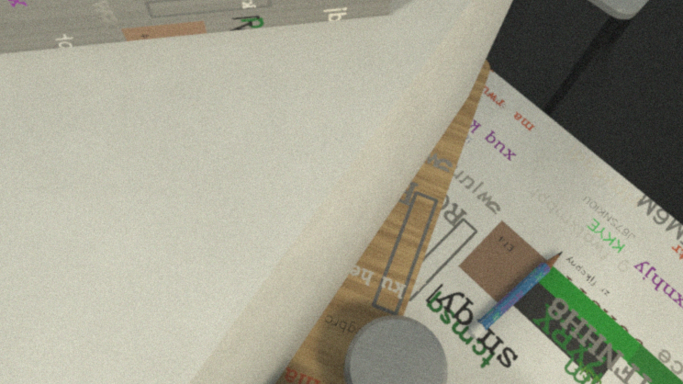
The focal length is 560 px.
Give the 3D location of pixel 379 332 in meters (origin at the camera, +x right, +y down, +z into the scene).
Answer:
(0.032, 0.116, 0.466)

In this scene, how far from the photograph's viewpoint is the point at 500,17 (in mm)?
459

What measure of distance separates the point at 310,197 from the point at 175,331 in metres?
0.077

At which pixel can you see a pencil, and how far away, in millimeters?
[512, 298], 508 millimeters

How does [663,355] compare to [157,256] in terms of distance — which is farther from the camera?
[663,355]

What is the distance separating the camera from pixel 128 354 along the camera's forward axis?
0.711 ft

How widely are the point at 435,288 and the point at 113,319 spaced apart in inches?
13.68

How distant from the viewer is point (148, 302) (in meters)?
0.225

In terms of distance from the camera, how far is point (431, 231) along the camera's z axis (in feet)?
1.772

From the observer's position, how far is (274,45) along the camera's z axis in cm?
27.6

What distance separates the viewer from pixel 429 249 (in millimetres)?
533

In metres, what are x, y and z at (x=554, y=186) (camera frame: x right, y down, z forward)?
(0.219, -0.006, 0.566)

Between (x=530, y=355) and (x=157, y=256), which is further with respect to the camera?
(x=530, y=355)

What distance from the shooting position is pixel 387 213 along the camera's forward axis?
0.529 m

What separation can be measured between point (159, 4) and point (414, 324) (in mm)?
325

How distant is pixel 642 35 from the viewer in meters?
1.804

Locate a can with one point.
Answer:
(395, 368)

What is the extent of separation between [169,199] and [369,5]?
0.134 metres
